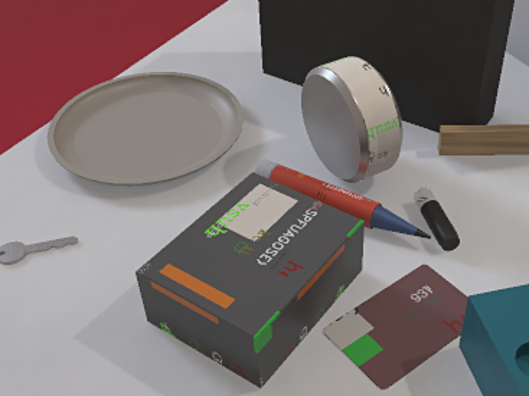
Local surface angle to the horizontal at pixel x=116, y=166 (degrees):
0°
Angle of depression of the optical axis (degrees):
41°
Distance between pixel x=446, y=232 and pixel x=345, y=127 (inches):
4 inches
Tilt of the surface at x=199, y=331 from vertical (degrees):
0°
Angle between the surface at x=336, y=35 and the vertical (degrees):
0°
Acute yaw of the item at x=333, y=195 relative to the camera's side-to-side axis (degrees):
35°
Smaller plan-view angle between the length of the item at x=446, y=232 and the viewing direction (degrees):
9°
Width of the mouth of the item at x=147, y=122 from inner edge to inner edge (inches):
6 inches
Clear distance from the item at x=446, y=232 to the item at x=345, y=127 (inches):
1 inch
